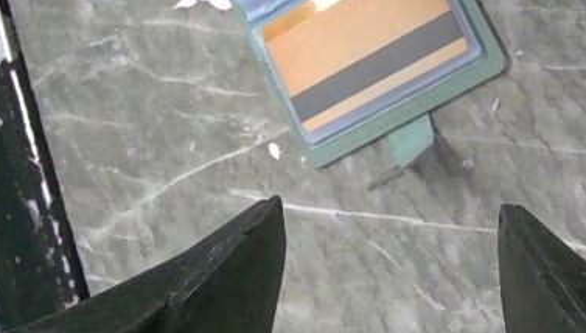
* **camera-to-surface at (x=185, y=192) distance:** 360mm.
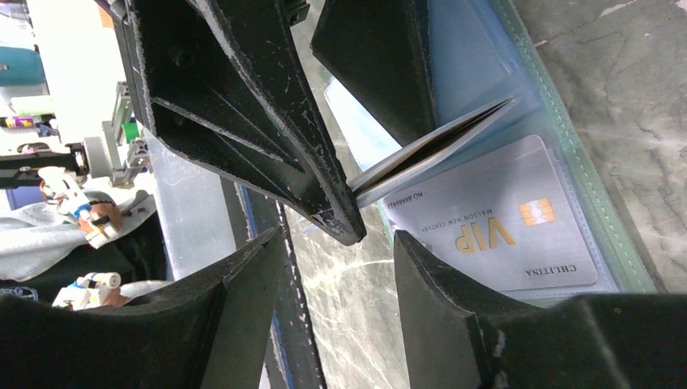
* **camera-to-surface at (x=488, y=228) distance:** 144mm.
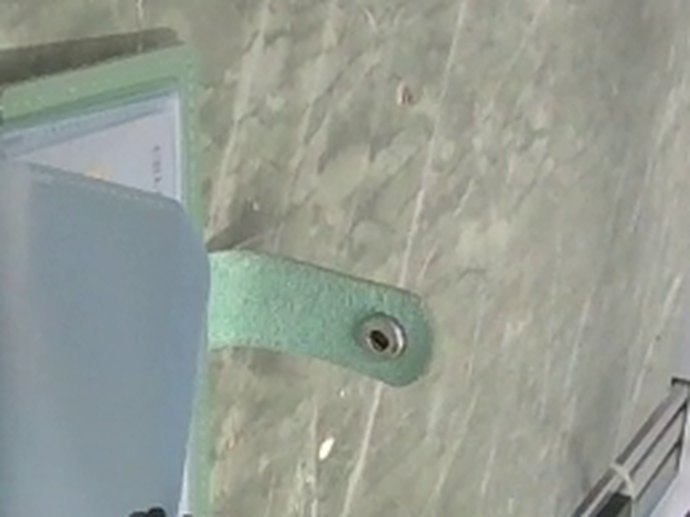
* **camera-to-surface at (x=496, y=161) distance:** 390mm.
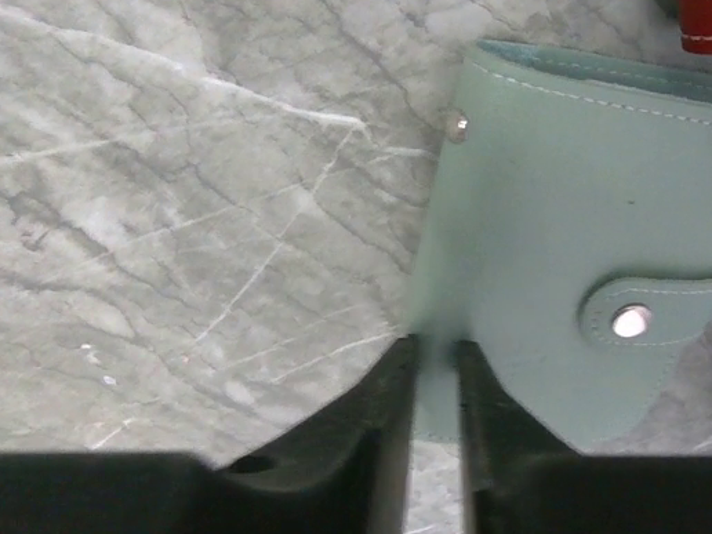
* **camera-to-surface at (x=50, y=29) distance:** 116mm.
